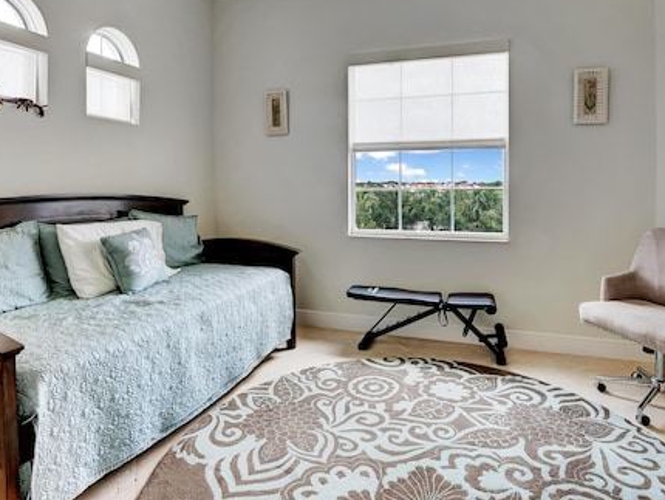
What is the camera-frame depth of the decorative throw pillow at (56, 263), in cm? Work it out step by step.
Opposite edges: (44, 223), (62, 296)
Physical size across the line of sight ≈ 38.9 cm
Apparent size = √((62 - 44)² + (296 - 223)²) = 75 px
Focal length ≈ 440 px
Depth = focal length × physical size / apparent size = 440 × 38.9 / 75 = 228.2 cm
